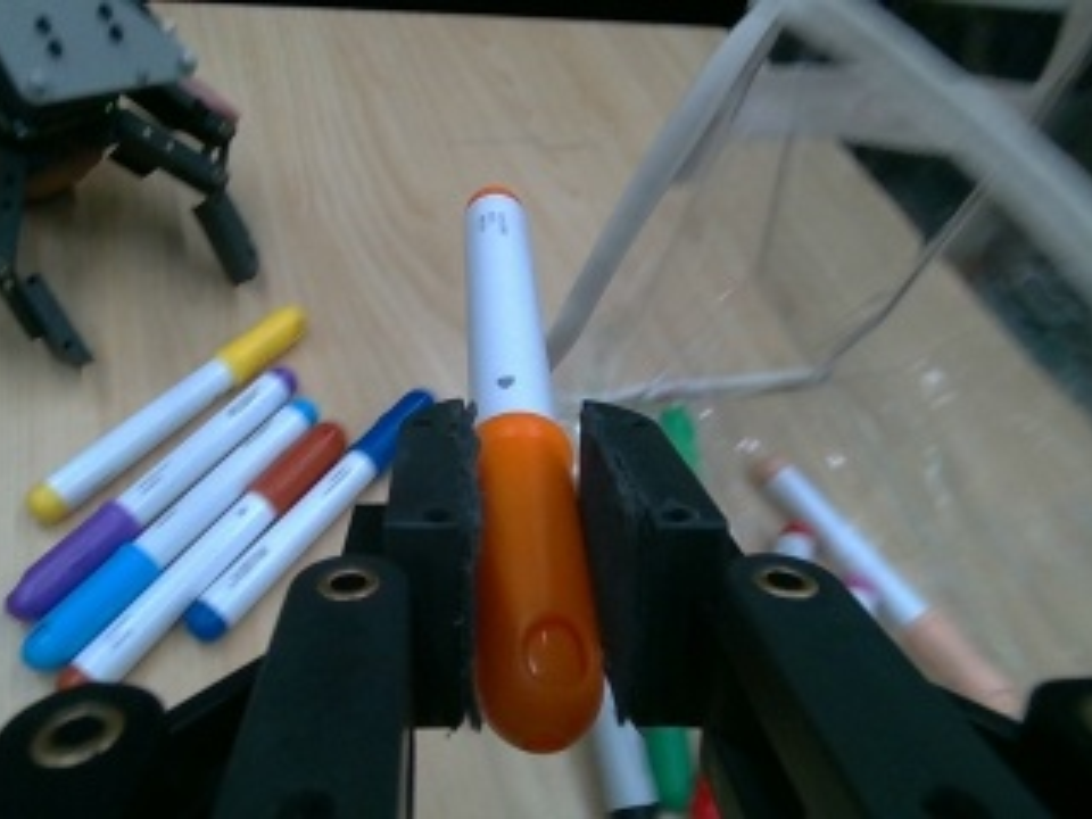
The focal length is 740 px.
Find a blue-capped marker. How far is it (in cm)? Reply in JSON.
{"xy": [124, 575], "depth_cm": 24.9}
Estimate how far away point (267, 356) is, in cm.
31.9
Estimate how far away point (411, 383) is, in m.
0.34
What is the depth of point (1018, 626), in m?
0.33
